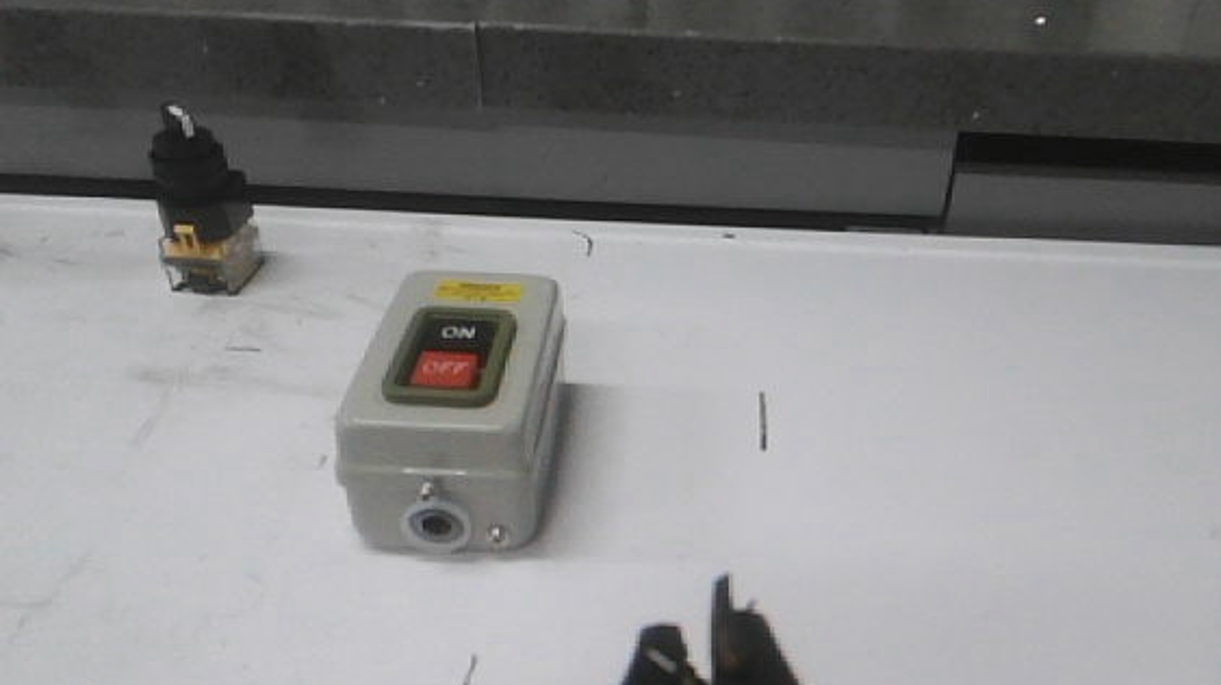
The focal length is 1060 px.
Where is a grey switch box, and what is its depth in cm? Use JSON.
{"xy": [450, 404], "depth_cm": 30.7}
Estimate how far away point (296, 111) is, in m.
0.495
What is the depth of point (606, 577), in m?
0.323
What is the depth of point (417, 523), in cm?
31.6
